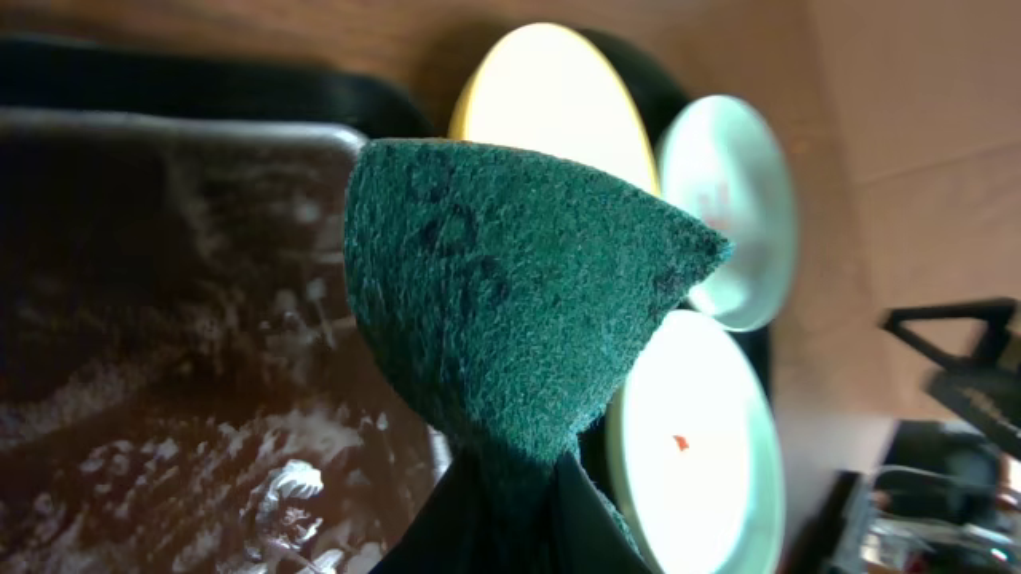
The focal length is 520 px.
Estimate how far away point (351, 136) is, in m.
0.218
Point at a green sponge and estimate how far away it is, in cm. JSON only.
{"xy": [522, 263], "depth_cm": 7.9}
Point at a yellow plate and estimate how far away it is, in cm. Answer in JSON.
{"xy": [544, 102], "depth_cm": 29.4}
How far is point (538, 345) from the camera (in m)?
0.079
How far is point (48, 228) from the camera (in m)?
0.147
